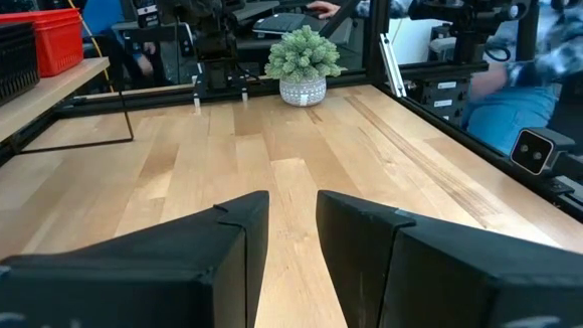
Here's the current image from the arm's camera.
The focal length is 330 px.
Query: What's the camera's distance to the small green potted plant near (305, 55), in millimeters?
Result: about 581 millimeters
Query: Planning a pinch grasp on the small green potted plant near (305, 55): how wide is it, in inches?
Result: about 4.9 inches
